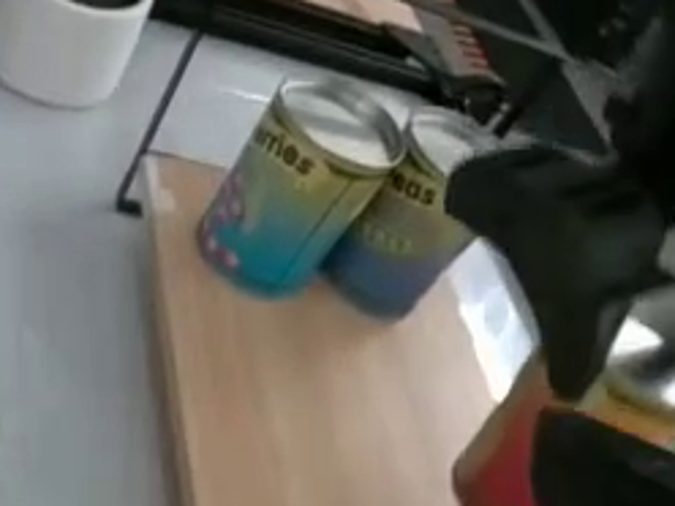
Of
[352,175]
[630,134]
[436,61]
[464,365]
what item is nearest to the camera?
[630,134]

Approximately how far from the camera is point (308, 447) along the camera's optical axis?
0.410 meters

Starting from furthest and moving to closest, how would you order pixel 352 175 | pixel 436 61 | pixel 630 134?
pixel 436 61, pixel 352 175, pixel 630 134

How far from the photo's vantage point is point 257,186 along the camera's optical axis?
428 mm

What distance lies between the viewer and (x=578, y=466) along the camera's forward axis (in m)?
0.100

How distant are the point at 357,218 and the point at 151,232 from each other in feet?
0.359

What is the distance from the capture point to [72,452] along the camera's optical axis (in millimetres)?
392

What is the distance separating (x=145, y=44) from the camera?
0.665m

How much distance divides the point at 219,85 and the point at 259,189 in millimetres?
272

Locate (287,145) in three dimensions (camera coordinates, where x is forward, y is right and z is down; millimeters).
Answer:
(411, -25, -49)

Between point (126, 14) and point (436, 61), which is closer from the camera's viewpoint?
point (126, 14)

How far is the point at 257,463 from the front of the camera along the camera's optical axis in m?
0.388

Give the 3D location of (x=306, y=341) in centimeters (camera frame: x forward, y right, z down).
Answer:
(45.8, -1.8, 4.6)

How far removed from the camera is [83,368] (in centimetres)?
42.9

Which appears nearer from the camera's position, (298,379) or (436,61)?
(298,379)

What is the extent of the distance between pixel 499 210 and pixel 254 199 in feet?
0.617

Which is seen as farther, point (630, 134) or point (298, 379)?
point (298, 379)

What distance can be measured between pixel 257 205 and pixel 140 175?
98 millimetres

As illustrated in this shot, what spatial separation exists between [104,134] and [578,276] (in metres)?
0.388

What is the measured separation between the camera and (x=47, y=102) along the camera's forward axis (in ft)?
1.832

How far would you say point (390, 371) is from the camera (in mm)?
475

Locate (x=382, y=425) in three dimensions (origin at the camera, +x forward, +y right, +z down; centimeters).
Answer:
(44.5, 2.1, 8.6)

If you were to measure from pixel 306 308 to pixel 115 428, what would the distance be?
12.1 centimetres
